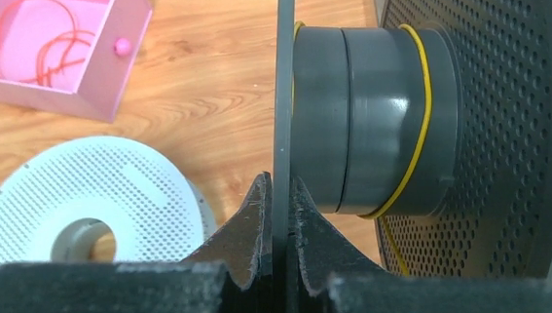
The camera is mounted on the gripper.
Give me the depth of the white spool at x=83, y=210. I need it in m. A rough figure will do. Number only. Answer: 0.36
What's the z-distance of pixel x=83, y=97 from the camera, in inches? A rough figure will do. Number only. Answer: 16
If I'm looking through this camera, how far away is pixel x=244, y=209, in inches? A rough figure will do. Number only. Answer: 4
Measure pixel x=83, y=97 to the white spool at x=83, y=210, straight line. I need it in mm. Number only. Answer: 110
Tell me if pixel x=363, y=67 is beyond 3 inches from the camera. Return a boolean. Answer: true
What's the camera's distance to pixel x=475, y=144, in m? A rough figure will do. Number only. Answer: 0.13
